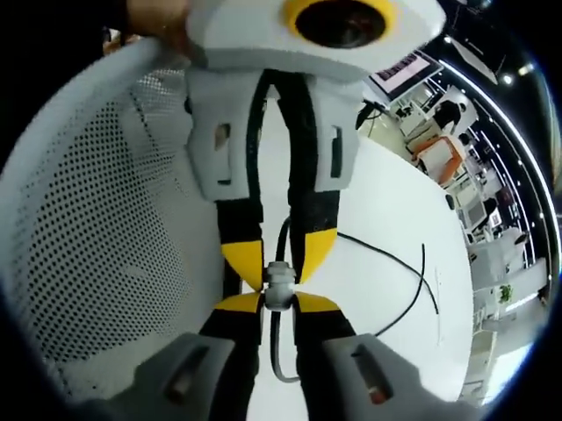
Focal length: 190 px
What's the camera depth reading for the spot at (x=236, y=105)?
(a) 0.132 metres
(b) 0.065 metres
b
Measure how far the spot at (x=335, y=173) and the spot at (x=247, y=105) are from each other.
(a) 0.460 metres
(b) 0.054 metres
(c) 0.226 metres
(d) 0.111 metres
b
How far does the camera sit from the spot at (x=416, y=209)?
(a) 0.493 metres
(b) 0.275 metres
a
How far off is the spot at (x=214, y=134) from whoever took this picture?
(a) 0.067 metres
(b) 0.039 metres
a
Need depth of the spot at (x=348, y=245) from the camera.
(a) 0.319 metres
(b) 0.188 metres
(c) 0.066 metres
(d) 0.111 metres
a
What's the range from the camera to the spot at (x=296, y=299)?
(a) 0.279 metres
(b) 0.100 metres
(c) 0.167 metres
b
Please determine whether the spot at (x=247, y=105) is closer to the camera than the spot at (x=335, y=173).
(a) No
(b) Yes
b
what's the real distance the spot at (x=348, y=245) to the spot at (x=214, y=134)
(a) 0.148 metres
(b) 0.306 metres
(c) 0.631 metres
b
